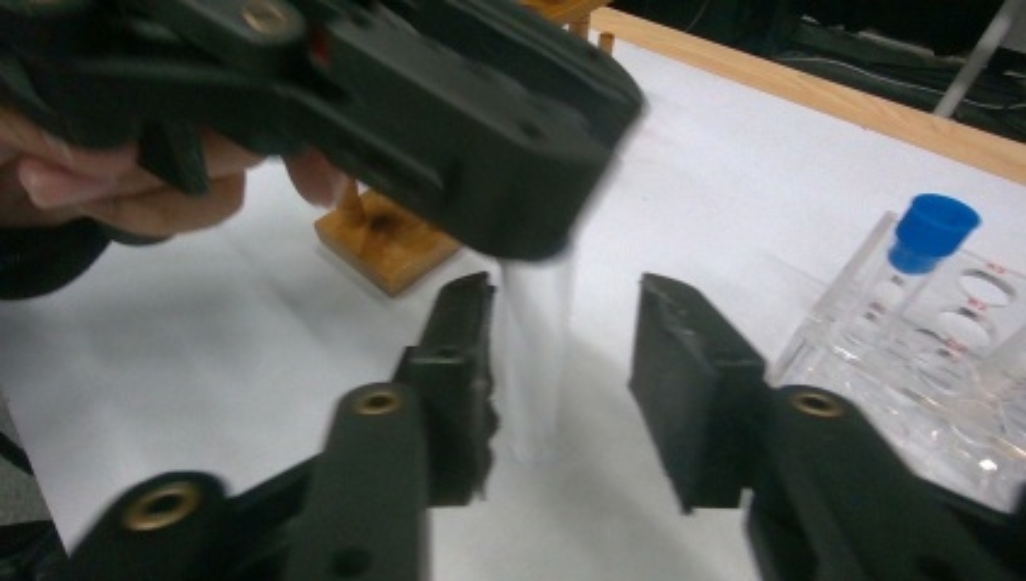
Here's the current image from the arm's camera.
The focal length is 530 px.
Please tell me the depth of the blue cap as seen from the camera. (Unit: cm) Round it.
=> About 14 centimetres
